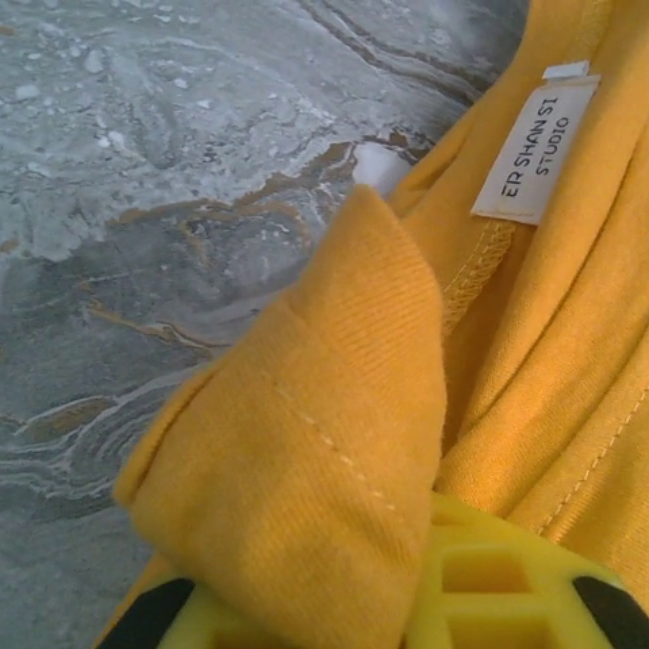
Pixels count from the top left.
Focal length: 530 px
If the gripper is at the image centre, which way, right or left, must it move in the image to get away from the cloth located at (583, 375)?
left
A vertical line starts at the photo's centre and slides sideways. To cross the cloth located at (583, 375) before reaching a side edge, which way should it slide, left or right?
right
